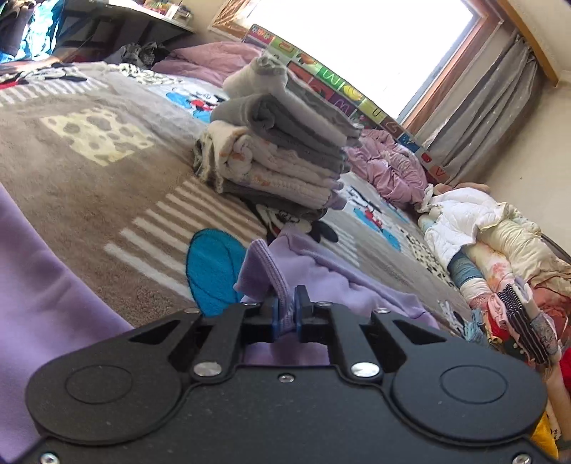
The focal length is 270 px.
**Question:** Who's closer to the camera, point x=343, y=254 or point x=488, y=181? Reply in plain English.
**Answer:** From the camera's viewpoint, the closer of point x=343, y=254 and point x=488, y=181 is point x=343, y=254.

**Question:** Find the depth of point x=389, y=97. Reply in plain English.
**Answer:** As far as I can tell, point x=389, y=97 is 160 centimetres from the camera.

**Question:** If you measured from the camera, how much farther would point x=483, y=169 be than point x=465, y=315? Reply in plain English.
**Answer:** Relative to the camera, point x=483, y=169 is deeper than point x=465, y=315 by 99 centimetres.

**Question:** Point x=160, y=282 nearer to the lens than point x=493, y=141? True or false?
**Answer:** true

